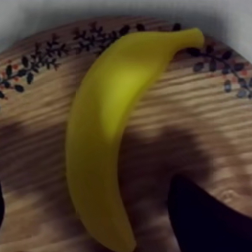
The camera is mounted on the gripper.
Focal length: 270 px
(1) I wonder if the round wooden board located at [29, 133] is further away from the camera than the spot at [67, 137]. True or false?
Solution: True.
(2) What's the depth to the yellow banana located at [105, 133]? Answer in a sentence.
Solution: Seen from the camera, the yellow banana located at [105, 133] lies at a depth of 14.2 centimetres.
(3) What's the 3D distance the spot at [67, 137] to the round wooden board located at [29, 133]? Answer in a sentence.
Solution: The vector from the spot at [67, 137] to the round wooden board located at [29, 133] has a length of 4.6 centimetres.
(4) What's the 3D distance the spot at [53, 88] to the yellow banana located at [105, 133]? Answer in a sentence.
Solution: Between the spot at [53, 88] and the yellow banana located at [105, 133], the distance is 5.7 centimetres.
(5) In the actual world, the spot at [145, 18] is how far from the spot at [83, 185]? Answer in a sentence.
Solution: In the real scene, the spot at [145, 18] and the spot at [83, 185] are separated by 10.9 centimetres, point to point.
(6) camera to the spot at [53, 88] distance pls
Answer in a sentence.
Solution: The estimated depth of the spot at [53, 88] from the camera is 17.4 centimetres.
